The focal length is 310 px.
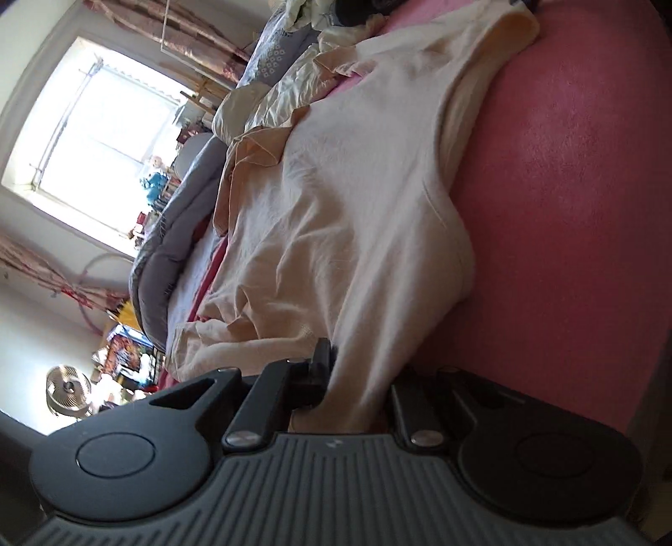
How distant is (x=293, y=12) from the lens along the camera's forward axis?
26.87 inches

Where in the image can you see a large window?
[101,138]

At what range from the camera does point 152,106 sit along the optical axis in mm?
2395

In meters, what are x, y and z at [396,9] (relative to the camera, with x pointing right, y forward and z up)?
(0.134, 0.520, 0.604)

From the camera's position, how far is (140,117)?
237.1cm

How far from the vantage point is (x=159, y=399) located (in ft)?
0.23

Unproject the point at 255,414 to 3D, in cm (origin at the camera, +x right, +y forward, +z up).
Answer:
(-2.0, 6.9, -3.4)

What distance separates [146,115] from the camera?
239.9 centimetres

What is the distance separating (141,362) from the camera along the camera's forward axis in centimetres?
162.3

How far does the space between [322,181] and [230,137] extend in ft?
2.79

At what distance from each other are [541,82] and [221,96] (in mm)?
2578

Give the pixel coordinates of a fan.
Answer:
[68,389]

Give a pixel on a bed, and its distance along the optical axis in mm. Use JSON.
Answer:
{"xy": [579, 176], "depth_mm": 87}

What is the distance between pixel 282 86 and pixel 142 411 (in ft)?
2.72

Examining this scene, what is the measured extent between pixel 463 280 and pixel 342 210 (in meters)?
0.12

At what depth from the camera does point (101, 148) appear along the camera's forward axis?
225.7 centimetres

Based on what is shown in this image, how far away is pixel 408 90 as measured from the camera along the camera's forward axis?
206mm

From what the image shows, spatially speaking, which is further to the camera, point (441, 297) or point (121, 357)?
point (121, 357)

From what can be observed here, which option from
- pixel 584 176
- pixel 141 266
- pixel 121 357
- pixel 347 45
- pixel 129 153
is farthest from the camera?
pixel 129 153

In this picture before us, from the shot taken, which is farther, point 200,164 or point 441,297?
point 200,164
